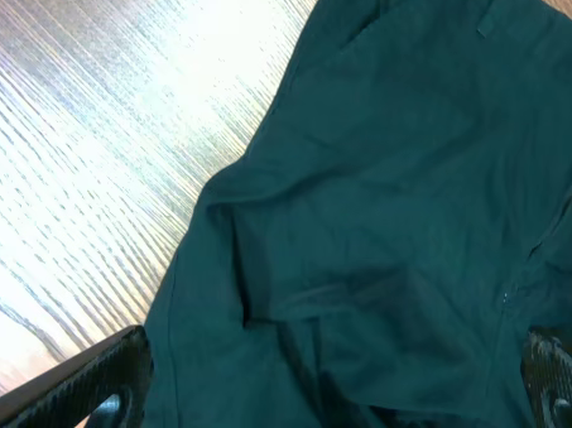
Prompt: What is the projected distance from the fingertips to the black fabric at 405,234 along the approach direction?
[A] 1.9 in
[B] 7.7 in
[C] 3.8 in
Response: B

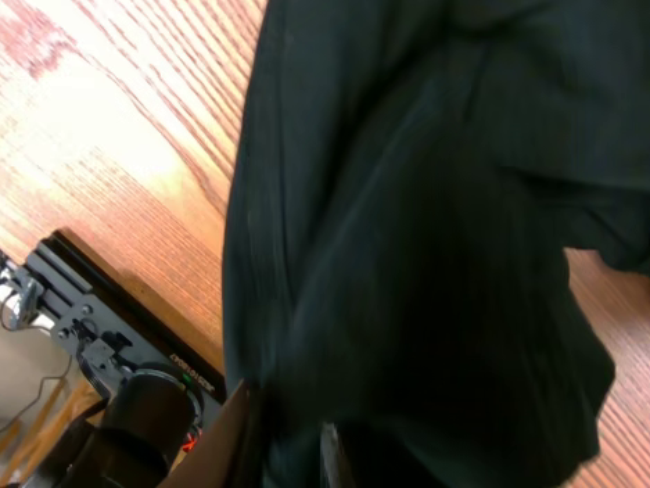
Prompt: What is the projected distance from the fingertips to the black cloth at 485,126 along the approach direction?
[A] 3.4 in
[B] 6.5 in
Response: B

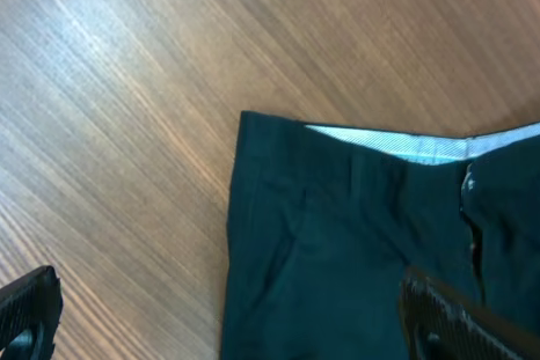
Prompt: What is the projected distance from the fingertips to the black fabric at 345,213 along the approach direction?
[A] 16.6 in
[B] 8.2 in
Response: B

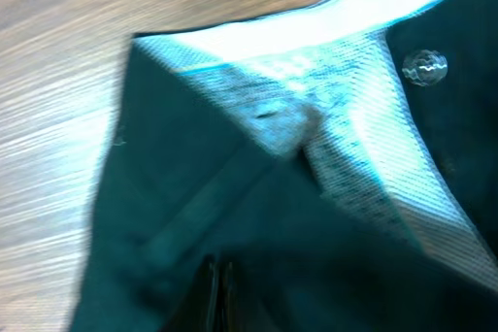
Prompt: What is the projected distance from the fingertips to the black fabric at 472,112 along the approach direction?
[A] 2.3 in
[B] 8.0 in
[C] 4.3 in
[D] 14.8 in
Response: A

